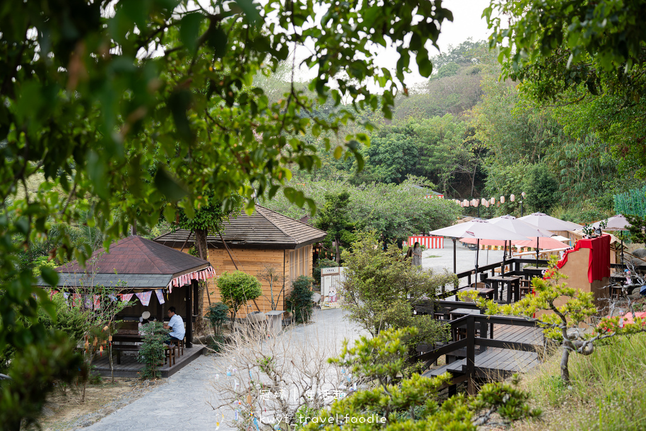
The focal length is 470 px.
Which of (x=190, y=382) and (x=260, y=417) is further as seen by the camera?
(x=190, y=382)

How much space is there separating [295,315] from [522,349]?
7988 mm

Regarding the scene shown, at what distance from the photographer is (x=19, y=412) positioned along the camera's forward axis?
1.32 metres

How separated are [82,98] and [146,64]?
34 centimetres

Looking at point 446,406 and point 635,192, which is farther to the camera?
point 635,192

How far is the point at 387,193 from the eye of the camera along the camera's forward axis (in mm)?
24891

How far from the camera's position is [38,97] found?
93 centimetres

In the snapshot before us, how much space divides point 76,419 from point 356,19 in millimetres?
7330

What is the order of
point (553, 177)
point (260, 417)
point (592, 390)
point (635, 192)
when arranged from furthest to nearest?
point (553, 177)
point (635, 192)
point (260, 417)
point (592, 390)

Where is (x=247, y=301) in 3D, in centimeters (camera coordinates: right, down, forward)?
(-225, 258, 1415)

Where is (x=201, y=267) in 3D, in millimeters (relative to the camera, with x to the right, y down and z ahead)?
(-2934, 1250, 11445)

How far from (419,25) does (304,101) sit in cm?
77

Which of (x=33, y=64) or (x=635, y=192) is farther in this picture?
(x=635, y=192)

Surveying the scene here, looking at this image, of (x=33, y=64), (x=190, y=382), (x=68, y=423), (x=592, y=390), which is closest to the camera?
(x=33, y=64)

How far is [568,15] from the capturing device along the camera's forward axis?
286 cm

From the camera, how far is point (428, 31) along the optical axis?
228cm

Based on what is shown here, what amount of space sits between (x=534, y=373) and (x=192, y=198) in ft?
17.0

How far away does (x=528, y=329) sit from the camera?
8.77m

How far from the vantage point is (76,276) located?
9.29 meters

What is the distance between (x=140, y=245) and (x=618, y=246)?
520 inches

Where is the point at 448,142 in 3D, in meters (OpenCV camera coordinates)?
(11.95, -6.99, 45.22)

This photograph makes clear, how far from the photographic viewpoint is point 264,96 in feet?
8.34

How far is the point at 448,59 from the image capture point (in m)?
74.2
